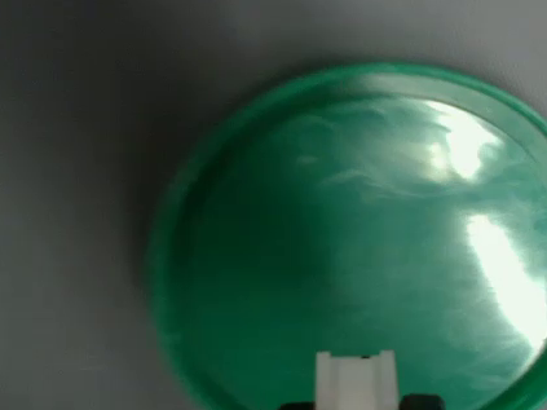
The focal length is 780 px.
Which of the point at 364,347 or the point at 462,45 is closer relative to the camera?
the point at 462,45

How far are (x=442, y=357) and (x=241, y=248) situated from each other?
1.77 inches

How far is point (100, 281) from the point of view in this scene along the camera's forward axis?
0.502 feet

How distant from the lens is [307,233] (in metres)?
0.144

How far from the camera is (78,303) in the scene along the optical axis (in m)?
0.155

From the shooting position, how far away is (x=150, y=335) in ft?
0.513

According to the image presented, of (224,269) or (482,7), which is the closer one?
(482,7)

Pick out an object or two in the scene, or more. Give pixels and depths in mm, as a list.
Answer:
- green lid (374, 246): 143 mm

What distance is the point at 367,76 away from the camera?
0.434 feet

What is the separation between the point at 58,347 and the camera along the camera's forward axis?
0.523 feet

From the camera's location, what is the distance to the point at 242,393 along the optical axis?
15.8 cm

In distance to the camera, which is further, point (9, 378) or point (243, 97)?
point (9, 378)

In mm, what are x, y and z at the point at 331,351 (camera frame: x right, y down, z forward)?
(11, 29, 153)

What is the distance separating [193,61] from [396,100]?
35mm

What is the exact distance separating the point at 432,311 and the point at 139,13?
75mm

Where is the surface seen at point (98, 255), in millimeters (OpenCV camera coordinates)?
(-33, 10, 151)

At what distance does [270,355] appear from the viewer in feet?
0.506
